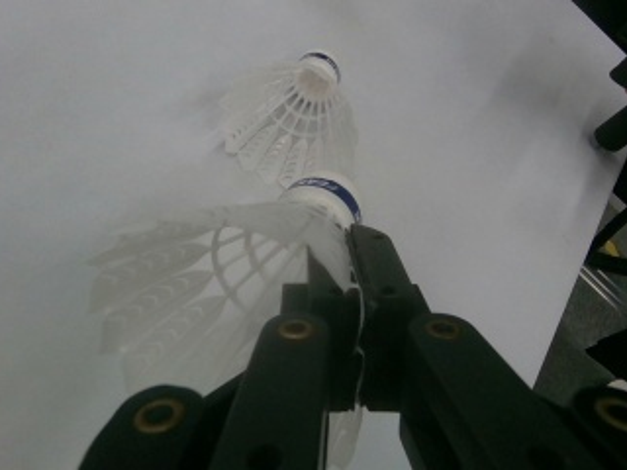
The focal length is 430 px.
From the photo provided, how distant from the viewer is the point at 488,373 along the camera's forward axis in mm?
61

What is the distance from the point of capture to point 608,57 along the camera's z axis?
1.340 feet

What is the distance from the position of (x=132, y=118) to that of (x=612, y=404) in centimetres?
20.2

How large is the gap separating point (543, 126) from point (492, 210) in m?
0.108

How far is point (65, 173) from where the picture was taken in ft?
0.576

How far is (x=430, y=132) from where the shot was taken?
0.901ft

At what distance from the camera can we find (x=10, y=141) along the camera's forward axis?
0.562 ft

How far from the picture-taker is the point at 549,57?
368 mm

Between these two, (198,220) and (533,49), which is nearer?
(198,220)

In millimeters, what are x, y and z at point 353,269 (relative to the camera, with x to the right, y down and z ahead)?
(9, 8, 96)

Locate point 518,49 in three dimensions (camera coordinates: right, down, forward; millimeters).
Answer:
(169, -153, 352)

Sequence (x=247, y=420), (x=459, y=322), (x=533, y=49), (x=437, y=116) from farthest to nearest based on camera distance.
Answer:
(x=533, y=49), (x=437, y=116), (x=459, y=322), (x=247, y=420)

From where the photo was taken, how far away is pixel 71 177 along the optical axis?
6.93 inches

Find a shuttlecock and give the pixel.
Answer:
(212,284)

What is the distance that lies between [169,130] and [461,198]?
17.4 cm

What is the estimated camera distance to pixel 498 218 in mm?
270

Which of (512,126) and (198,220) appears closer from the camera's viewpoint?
(198,220)

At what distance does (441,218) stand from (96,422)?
0.199 meters
